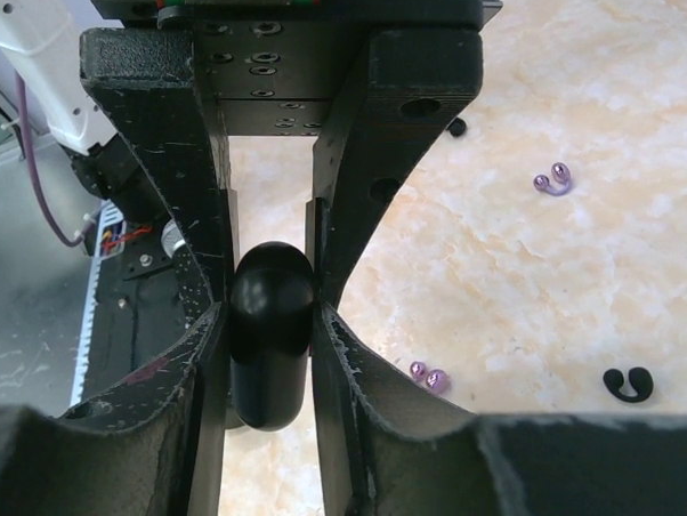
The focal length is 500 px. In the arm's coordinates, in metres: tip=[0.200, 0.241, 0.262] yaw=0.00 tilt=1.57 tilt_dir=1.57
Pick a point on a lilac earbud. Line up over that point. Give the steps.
Lilac earbud: at (558, 170)
Spot straight below the gripper: (272, 313)
Error right in the image ≈ 0.185 m
Error up in the image ≈ 0.250 m
Image right, in the arm's axes = (cos(yaw), sin(yaw)) = (cos(0.00), sin(0.00)) = (1.000, 0.000)
Image up, in the arm's axes = (-sin(yaw), cos(yaw)) = (0.000, 1.000)
Move = error right × image right + error up × image up = 0.185 × (1.000, 0.000) + 0.250 × (0.000, 1.000) = (0.185, 0.250) m
Target = tip + move = (0.200, 0.241) + (0.185, 0.250) = (0.385, 0.491) m
Length of the move = √(0.185² + 0.250²) = 0.311 m
Lined up already (within 0.02 m)? 0.311 ≥ 0.02, so no
